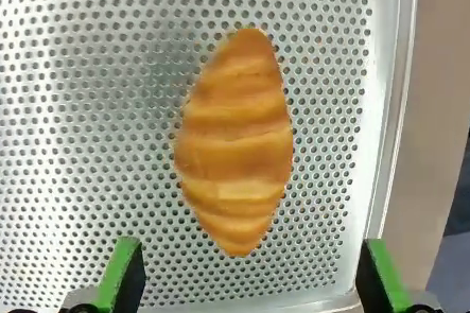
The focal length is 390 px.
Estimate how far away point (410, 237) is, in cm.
32.0
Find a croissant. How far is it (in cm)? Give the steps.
Position in the image: (235, 136)
Edge pixels: (176, 142), (292, 142)
Span in pixels = 292 - 176 = 116 px
Physical span ≈ 6.6 cm
Distance = focal length · physical span / span in pixels = 390 · 6.6 / 116 = 22.2 cm
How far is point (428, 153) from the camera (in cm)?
29.4
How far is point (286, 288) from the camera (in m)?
0.304
